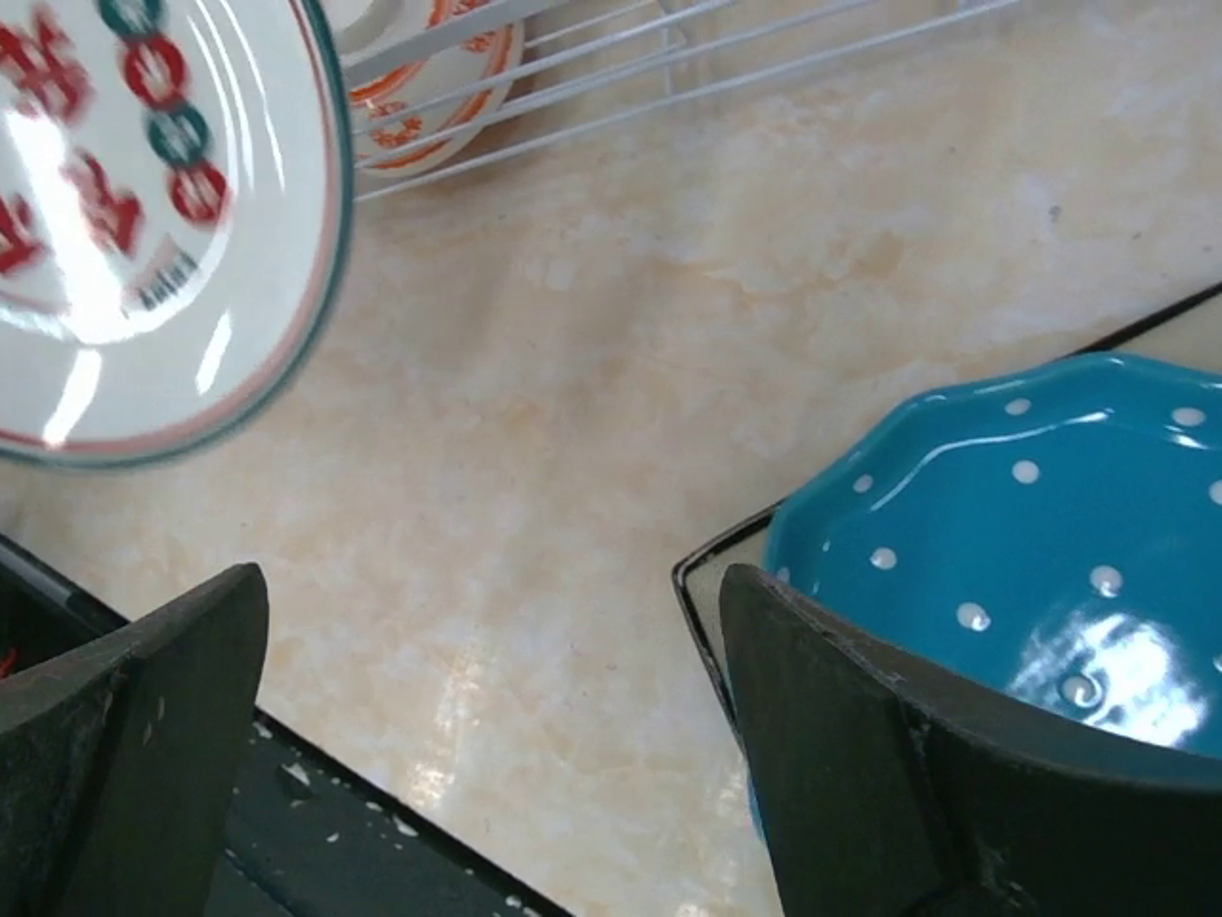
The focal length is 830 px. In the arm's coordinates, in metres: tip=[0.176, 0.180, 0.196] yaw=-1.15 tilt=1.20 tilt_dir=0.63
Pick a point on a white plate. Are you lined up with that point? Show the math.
White plate: pixel (29, 186)
Spot straight below the gripper: (733, 640)
Offset right in the image ≈ -0.151 m
Offset up in the image ≈ 0.123 m
Image right, in the arm's axes = (cos(yaw), sin(yaw)) = (cos(-1.15), sin(-1.15)) = (0.408, -0.913)
Image up, in the arm's axes = (-sin(yaw), cos(yaw)) = (0.913, 0.408)
Move = offset right × image right + offset up × image up = -0.151 × (0.408, -0.913) + 0.123 × (0.913, 0.408) = (0.051, 0.188) m
Goal = tip + move = (0.176, 0.180) + (0.051, 0.188) = (0.227, 0.368) m
Length of the move = √(0.051² + 0.188²) = 0.195 m
Lined up (within 0.02 m)? 0.195 ≥ 0.02, so no
